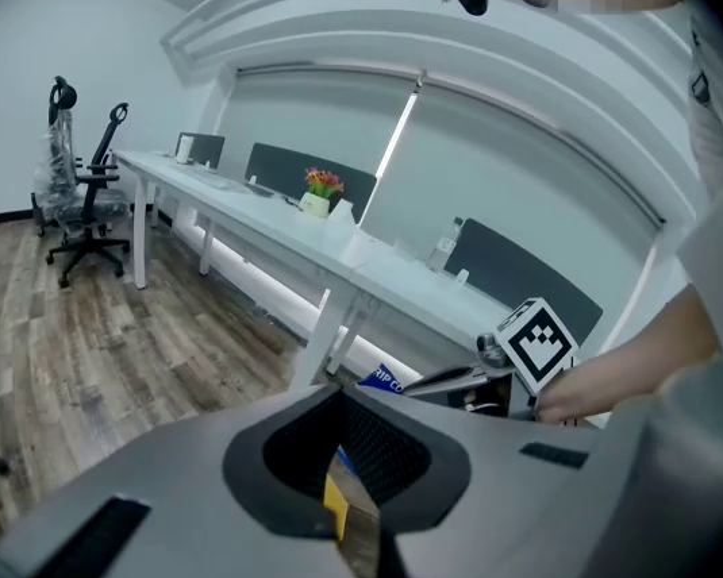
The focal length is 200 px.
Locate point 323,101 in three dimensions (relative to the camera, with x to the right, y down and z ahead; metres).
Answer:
(-0.223, -1.271, 1.072)

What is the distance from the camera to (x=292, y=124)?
1.170 m

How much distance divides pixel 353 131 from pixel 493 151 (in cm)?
81.4

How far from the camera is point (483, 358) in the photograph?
21.8 centimetres

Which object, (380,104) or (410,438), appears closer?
(410,438)

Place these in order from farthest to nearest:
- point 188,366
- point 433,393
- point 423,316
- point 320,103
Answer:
point 320,103 > point 188,366 > point 423,316 > point 433,393

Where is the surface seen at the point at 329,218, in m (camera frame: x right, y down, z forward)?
(-0.128, -0.288, 0.789)

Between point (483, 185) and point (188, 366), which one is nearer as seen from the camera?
point (188, 366)

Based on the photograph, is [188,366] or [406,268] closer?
[406,268]

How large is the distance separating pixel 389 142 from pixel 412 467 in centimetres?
133.7

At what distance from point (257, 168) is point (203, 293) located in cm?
87.5

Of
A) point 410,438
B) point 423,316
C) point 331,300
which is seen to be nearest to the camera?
point 410,438

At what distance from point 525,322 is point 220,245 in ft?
6.920

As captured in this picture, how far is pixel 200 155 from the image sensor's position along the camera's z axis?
1.069 metres

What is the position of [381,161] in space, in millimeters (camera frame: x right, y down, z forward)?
(129, -736, 1070)

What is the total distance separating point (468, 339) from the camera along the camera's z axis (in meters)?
0.306

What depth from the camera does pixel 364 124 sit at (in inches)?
41.13

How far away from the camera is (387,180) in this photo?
3.567 feet

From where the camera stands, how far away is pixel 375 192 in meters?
1.122

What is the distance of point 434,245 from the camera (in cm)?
108.5

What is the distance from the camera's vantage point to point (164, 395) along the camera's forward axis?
0.523m

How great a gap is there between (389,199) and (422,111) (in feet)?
1.853

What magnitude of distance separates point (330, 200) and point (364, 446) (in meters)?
0.903
